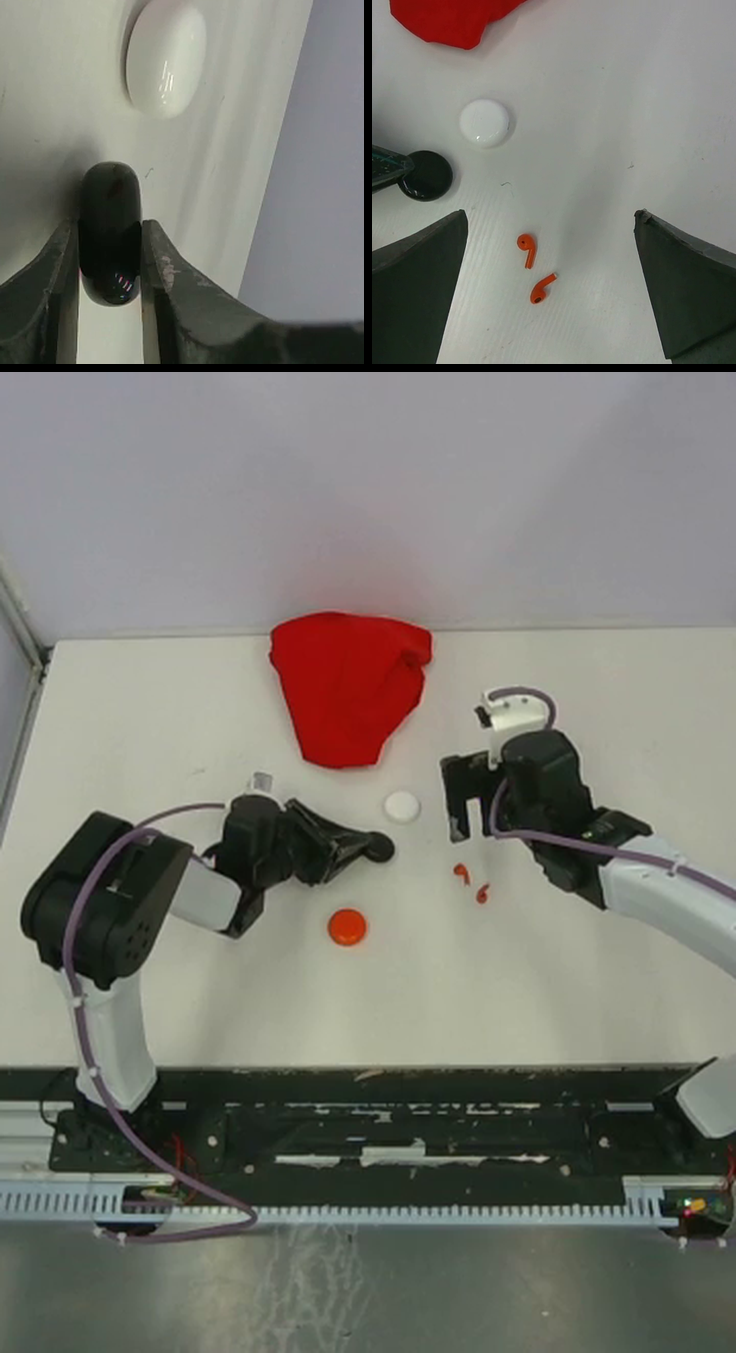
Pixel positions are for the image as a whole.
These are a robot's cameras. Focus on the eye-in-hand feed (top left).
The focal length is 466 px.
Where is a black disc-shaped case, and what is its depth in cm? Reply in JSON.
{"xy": [111, 230], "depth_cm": 13.6}
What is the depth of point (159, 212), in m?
0.26
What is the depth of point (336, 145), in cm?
71.0
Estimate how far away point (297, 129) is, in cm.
73.5
